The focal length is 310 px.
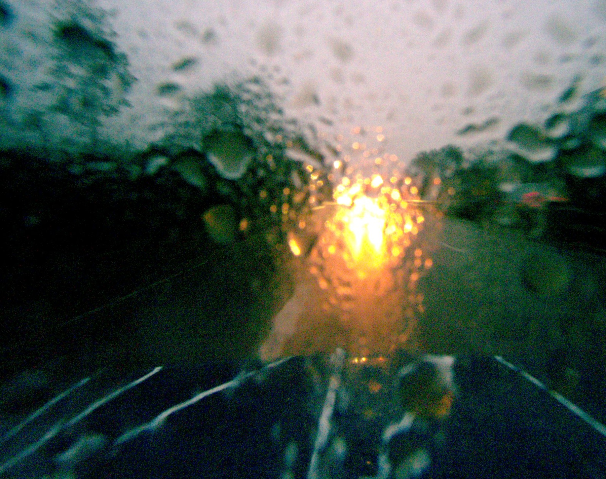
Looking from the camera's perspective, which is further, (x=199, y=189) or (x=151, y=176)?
(x=199, y=189)

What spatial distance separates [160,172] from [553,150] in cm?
5006

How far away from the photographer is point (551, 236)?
33.2ft

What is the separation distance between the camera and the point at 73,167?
53.9 ft

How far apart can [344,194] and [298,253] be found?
6.06 meters

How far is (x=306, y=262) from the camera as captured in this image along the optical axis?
8405mm

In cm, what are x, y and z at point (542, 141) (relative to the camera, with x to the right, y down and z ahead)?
(3345, -1348, 3744)

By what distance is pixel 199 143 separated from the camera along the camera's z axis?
120 ft

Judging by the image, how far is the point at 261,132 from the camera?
37.6m

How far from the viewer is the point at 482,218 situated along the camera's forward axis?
17599mm

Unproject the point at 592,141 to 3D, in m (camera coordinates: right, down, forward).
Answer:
(32.67, -10.78, 29.55)

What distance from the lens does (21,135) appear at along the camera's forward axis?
20452mm

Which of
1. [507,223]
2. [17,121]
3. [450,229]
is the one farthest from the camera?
[17,121]

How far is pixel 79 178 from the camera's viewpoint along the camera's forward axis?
15626 millimetres

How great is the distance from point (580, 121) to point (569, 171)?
29.7 meters

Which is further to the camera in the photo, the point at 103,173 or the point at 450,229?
the point at 103,173

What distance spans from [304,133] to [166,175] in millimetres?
51846

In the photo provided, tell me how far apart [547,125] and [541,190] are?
26.3 meters

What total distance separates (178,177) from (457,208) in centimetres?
2003

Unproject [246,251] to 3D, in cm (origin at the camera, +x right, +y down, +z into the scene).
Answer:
(-188, 37, 1116)

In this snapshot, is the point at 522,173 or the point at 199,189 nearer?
the point at 199,189

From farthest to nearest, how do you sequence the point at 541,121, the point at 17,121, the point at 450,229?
the point at 541,121 → the point at 17,121 → the point at 450,229

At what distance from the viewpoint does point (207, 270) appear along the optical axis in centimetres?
849
